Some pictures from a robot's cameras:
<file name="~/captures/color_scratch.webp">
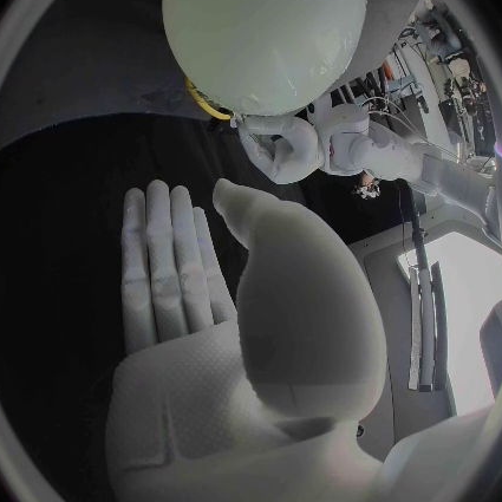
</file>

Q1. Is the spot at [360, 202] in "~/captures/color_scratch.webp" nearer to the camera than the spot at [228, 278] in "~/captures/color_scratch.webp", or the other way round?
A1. Pretty sure it's the spot at [228, 278] in "~/captures/color_scratch.webp".

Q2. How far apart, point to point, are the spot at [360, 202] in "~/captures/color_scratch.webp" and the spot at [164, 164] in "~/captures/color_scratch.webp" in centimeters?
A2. It's about 277.9 cm.

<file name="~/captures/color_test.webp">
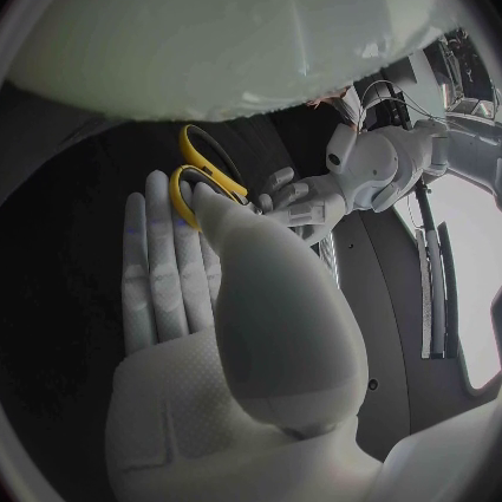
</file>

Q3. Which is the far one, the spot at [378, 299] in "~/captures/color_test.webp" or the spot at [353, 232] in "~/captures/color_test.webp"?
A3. The spot at [353, 232] in "~/captures/color_test.webp" is deeper.

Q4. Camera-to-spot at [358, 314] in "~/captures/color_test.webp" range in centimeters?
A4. The spot at [358, 314] in "~/captures/color_test.webp" sits about 128.2 cm away.

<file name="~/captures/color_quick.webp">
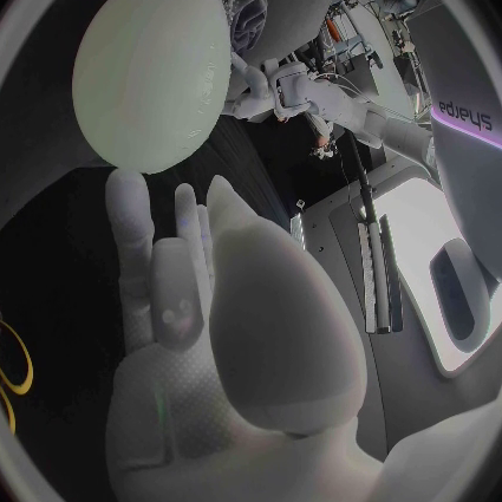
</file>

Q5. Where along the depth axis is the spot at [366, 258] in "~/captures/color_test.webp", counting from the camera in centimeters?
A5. I'd estimate 154.0 cm.

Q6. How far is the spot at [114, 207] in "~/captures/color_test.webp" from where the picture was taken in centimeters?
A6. The depth is 37.4 cm.

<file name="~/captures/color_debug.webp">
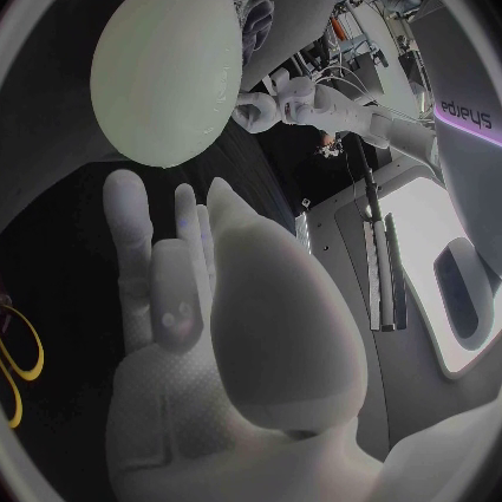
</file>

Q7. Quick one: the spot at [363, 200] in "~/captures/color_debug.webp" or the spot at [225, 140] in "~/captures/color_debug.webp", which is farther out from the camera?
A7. The spot at [363, 200] in "~/captures/color_debug.webp", by depth.

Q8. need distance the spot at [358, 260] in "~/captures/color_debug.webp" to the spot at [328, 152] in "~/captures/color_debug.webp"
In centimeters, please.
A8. Roughly 106.5 cm.

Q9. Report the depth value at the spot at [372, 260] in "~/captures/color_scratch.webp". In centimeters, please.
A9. Maybe 190.8 cm.

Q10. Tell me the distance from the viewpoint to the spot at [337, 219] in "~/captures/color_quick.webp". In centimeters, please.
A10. 216.9 cm or so.

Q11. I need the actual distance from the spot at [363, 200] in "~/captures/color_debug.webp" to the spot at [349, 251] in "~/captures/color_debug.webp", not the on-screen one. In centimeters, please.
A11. Close to 81.4 cm.

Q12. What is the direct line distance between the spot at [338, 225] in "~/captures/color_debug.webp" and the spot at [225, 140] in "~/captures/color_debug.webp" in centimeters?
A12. That's roughly 177.8 cm.

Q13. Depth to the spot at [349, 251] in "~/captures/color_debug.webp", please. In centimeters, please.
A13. I'd estimate 174.6 cm.

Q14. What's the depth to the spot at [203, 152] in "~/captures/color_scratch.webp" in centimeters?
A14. Estimated at 77.5 cm.

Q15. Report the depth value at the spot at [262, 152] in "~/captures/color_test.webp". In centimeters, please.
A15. The depth is 147.0 cm.

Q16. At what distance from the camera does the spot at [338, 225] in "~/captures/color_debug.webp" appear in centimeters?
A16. Approximately 211.6 cm.

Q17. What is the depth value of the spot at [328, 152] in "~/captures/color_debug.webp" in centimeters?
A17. Looks like 164.8 cm.

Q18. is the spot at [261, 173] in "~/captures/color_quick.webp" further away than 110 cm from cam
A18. Yes

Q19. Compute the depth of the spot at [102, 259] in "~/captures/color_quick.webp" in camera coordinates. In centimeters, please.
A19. Roughly 40.5 cm from the viewpoint.

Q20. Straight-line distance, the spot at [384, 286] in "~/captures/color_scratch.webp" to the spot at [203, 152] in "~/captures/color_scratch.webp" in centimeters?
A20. Estimated: 211.8 cm.

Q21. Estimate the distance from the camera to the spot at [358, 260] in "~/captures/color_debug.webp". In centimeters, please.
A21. Somewhere near 157.4 cm.

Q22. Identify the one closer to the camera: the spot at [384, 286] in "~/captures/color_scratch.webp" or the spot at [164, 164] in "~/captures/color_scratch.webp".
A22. The spot at [164, 164] in "~/captures/color_scratch.webp".

